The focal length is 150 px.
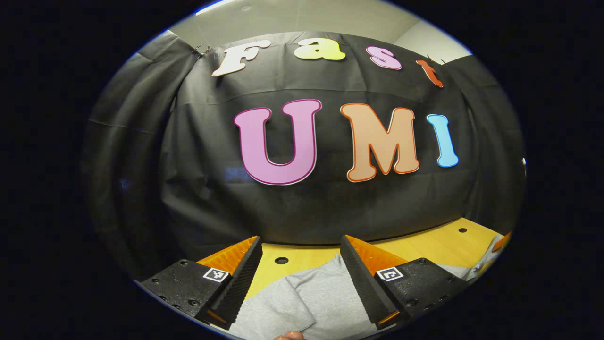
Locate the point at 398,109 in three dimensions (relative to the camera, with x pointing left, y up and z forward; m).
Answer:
(-0.404, 0.294, 0.486)

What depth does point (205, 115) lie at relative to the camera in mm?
518

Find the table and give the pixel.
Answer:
(424, 245)

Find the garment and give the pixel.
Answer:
[320,297]

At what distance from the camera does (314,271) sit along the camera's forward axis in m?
0.41

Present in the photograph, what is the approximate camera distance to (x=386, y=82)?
495 millimetres

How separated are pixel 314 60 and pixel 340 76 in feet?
0.54

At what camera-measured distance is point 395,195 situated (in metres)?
0.51

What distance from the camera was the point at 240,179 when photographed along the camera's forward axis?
0.54m

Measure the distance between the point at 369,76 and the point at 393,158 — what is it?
0.43 metres

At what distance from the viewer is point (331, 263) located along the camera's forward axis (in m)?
0.44

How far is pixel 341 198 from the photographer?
0.56 m

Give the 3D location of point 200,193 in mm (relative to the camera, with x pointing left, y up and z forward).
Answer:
(426, -103, 530)

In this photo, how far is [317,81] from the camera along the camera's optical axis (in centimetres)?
51.5

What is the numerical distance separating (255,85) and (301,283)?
85.9 cm

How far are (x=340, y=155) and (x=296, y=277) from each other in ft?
1.68
